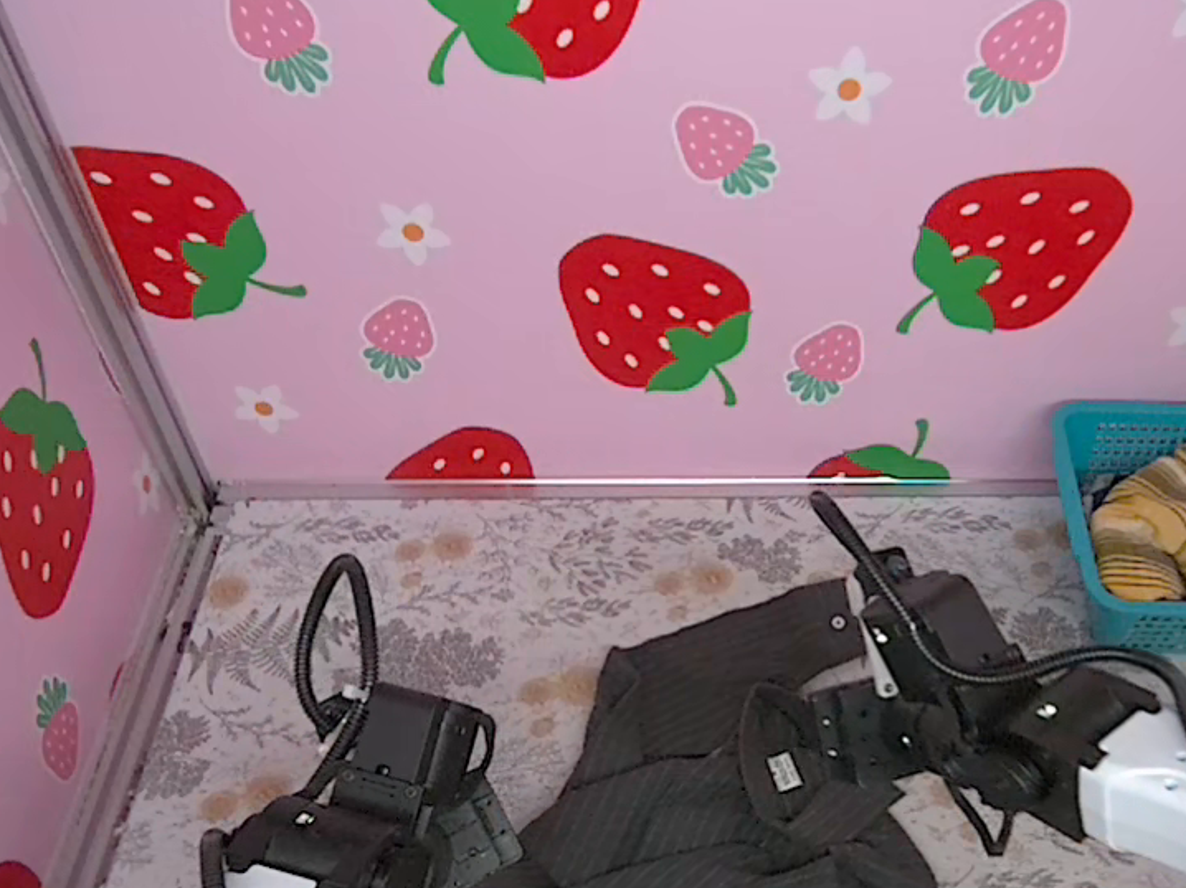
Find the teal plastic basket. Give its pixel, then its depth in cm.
(1092, 438), 117.6 cm
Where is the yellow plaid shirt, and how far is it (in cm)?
(1148, 525), 105.2 cm
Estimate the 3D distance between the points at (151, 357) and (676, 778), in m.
0.64
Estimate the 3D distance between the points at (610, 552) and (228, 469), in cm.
41.4
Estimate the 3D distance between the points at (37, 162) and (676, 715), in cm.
68.1
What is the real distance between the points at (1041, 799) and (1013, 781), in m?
0.02
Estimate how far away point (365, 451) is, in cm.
123.1
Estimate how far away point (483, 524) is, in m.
1.21
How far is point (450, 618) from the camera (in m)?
1.13
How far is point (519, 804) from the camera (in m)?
1.01
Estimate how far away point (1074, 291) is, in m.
1.10
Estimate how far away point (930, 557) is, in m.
1.18
